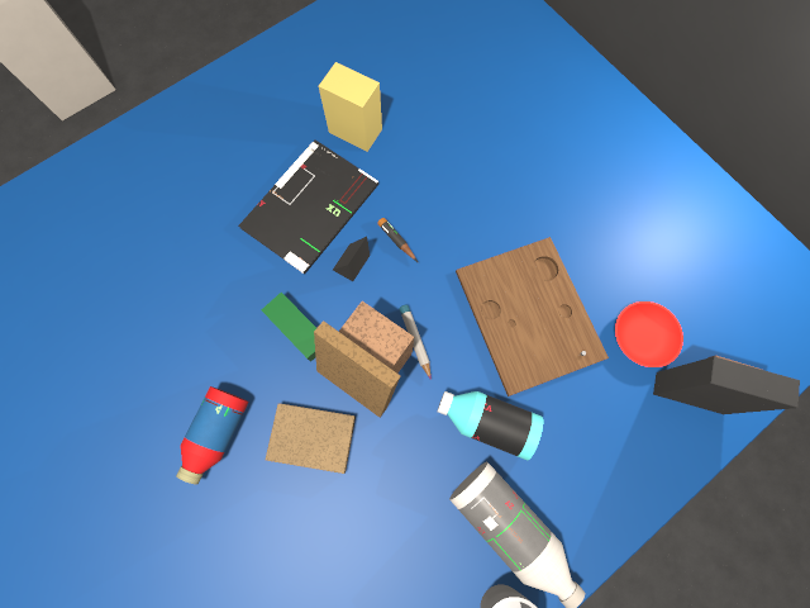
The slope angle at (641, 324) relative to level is 2 degrees.
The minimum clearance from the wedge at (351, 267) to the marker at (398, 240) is 1.6 inches.
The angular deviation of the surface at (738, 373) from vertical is 90 degrees.
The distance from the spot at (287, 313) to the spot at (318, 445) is 7.4 inches.
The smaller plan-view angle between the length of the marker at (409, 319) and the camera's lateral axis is 70 degrees.
